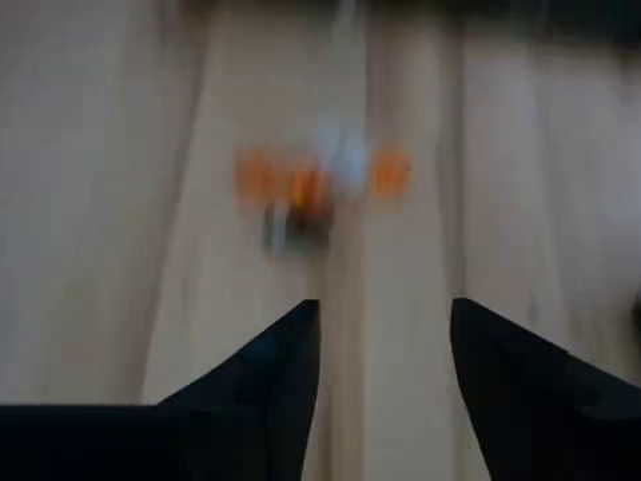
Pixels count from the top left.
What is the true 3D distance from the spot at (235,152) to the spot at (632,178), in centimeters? 24.9 centimeters.
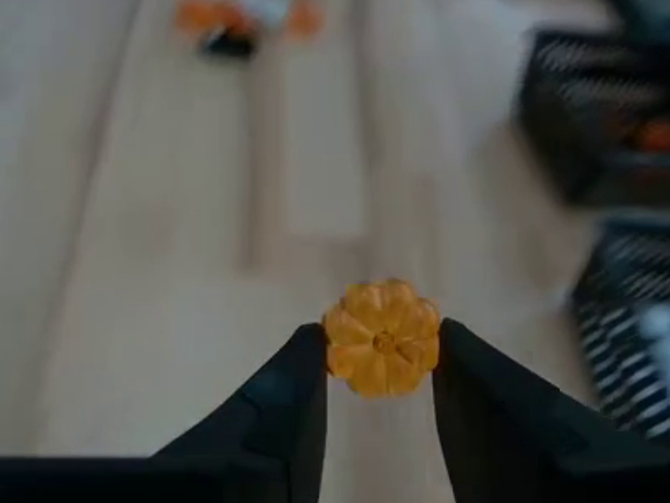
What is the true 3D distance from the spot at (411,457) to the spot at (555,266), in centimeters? 13.6 centimeters.
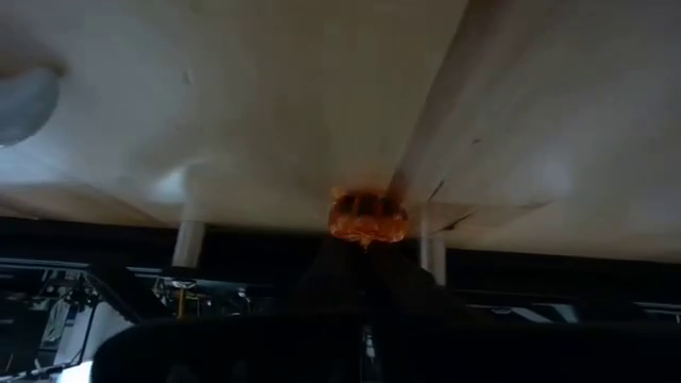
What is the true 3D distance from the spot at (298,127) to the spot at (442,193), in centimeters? 4.5 centimeters.
